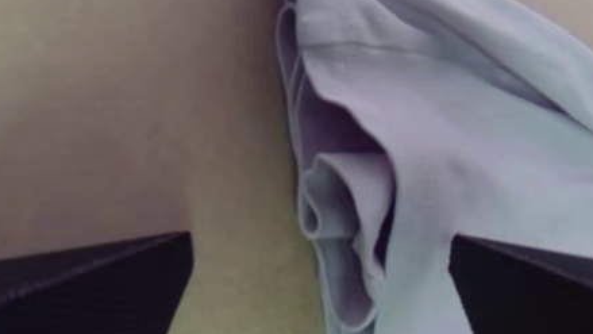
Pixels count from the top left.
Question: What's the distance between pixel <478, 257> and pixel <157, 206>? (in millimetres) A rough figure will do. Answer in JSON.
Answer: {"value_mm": 80}

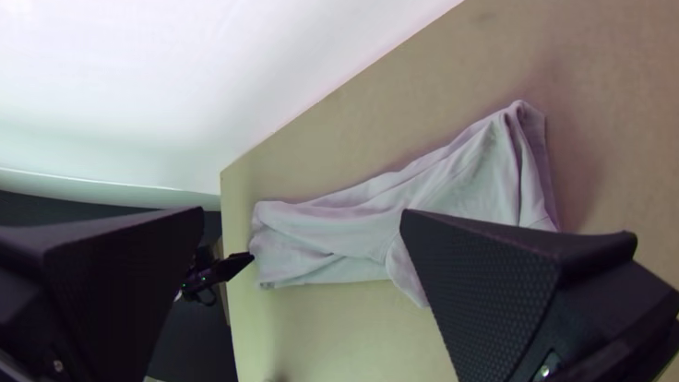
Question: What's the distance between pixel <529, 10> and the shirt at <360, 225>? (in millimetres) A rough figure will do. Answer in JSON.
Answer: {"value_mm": 360}

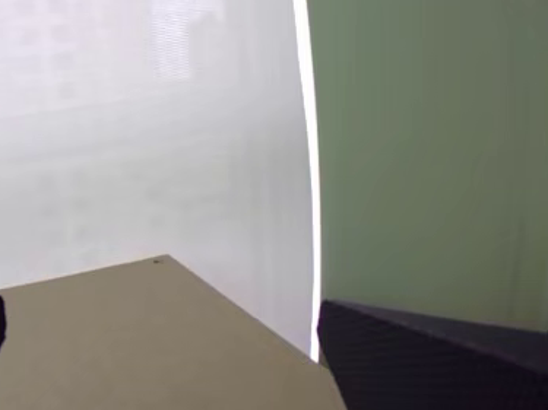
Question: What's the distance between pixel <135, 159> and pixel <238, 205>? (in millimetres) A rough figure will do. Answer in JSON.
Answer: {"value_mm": 167}

